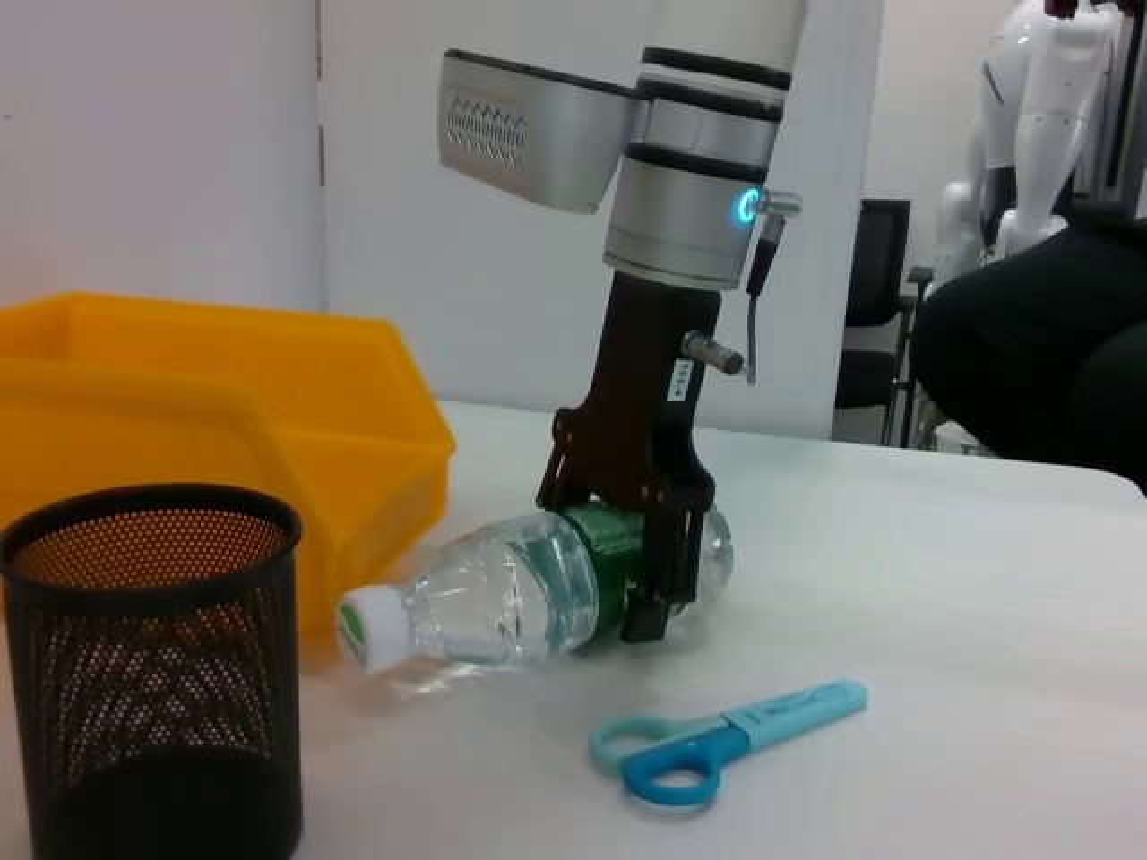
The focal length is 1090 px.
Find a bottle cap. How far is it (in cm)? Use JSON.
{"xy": [371, 619], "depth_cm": 41.0}
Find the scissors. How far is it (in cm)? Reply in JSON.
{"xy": [699, 748], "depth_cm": 39.2}
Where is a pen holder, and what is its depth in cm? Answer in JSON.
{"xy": [149, 595], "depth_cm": 28.2}
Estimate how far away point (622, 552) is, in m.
0.458
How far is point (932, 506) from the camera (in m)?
0.673
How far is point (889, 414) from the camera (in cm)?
239.7
